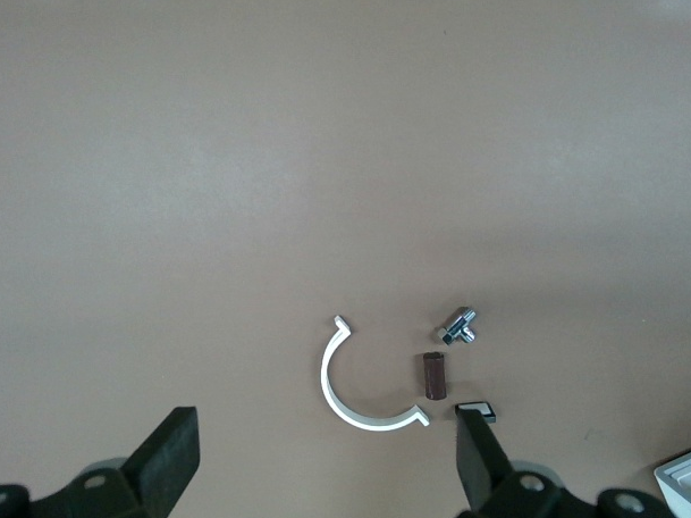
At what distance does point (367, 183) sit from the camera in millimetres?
601

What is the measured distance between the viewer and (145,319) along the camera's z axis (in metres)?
0.627

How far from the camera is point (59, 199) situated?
2.000ft

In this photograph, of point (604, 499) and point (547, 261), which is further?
point (547, 261)

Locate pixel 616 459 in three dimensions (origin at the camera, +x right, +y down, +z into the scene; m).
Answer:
(0.408, 0.301, 0.641)

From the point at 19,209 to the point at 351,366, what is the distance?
50.8cm

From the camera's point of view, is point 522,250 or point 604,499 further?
point 522,250

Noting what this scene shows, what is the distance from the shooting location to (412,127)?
1.940 feet

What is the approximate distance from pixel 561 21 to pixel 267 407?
2.182 ft

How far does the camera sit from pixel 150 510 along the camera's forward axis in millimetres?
87

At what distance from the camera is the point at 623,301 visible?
24.16 inches

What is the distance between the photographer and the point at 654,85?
0.580 m

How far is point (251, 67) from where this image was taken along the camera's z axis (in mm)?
586

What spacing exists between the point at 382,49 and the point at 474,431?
21.76 inches

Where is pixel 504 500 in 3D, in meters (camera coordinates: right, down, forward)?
(0.037, 0.056, 0.100)

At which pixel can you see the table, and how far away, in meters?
(329, 478), 0.650 meters

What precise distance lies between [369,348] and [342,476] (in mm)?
203

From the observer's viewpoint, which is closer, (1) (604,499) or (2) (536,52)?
(1) (604,499)
